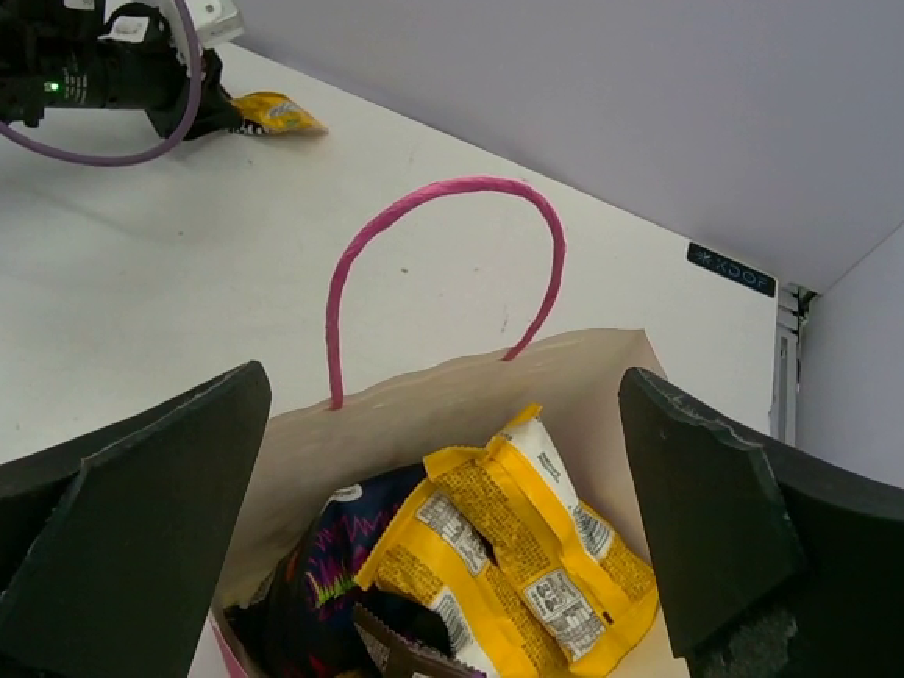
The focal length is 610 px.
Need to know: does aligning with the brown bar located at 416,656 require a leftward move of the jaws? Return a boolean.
true
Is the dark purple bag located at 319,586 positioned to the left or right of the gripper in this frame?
left
